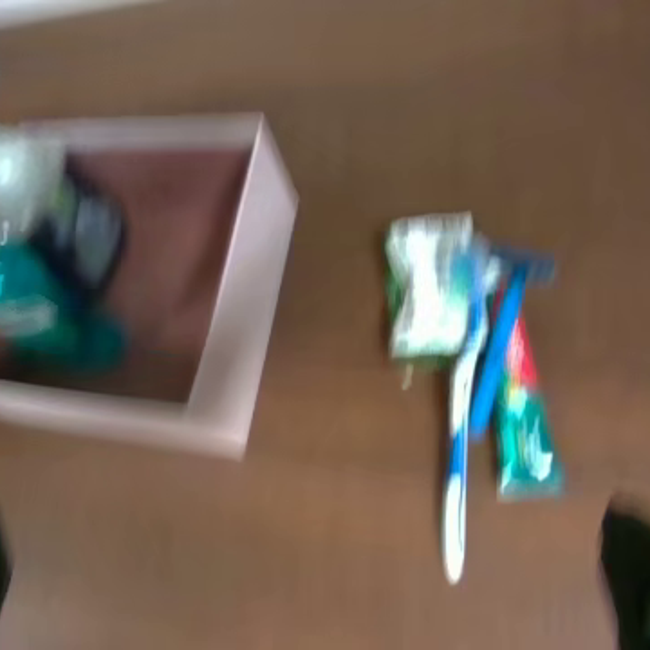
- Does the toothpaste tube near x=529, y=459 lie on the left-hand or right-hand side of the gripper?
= right
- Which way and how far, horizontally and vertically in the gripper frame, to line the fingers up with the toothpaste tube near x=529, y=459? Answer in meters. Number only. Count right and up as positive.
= 0.133, -0.133
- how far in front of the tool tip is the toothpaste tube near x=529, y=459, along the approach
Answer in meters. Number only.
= 0.194
